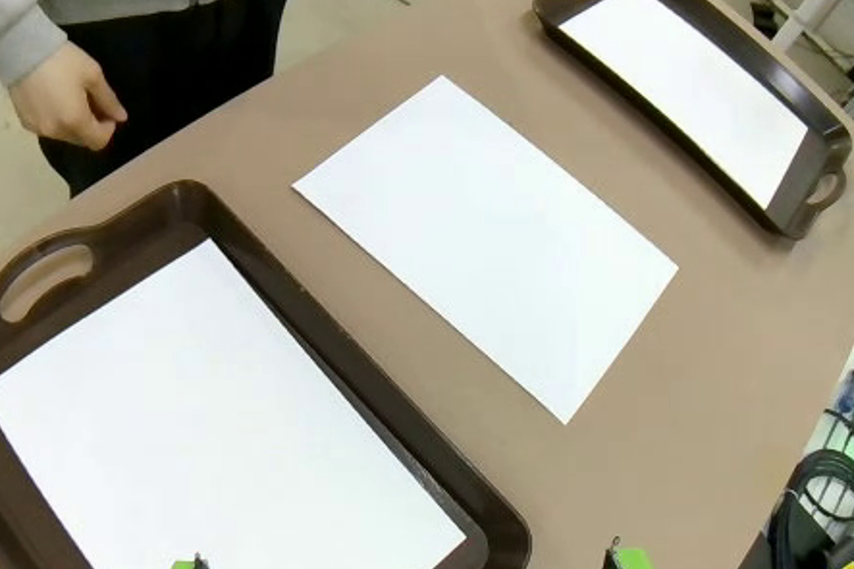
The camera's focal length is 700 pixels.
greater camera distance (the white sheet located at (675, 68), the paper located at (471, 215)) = the white sheet
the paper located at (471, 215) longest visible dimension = 29.4 centimetres
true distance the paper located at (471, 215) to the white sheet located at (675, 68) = 37.8 centimetres
